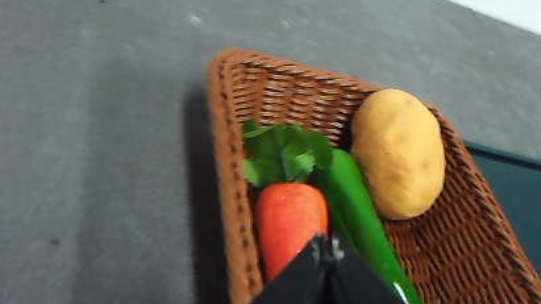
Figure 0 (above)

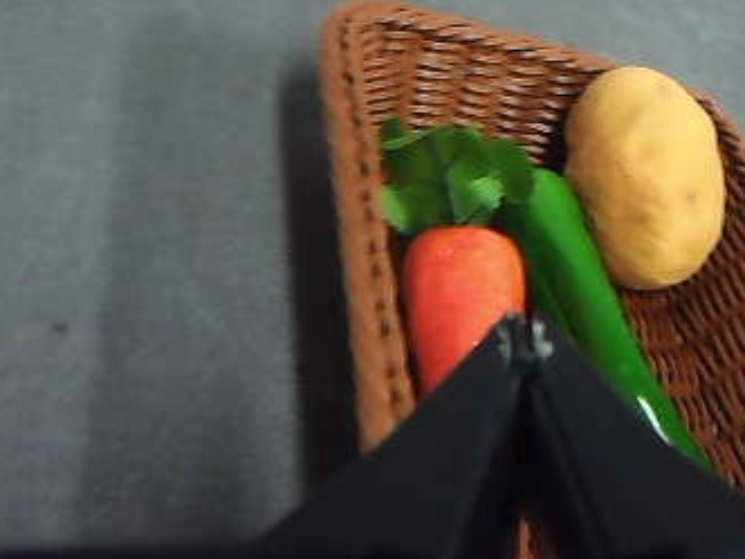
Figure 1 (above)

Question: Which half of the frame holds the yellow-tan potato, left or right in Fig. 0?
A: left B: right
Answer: B

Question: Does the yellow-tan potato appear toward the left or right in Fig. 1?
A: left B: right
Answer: B

